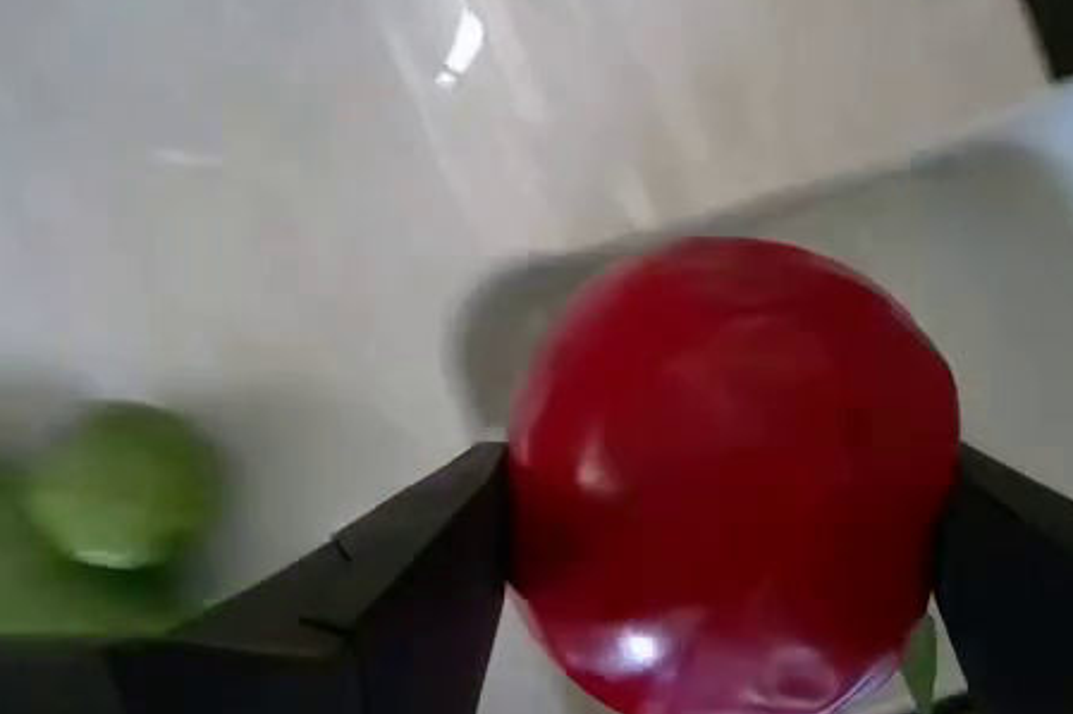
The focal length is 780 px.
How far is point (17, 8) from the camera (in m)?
0.243
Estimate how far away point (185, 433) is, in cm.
24.8
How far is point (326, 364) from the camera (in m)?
0.256
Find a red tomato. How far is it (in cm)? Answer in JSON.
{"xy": [727, 485], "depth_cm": 8.6}
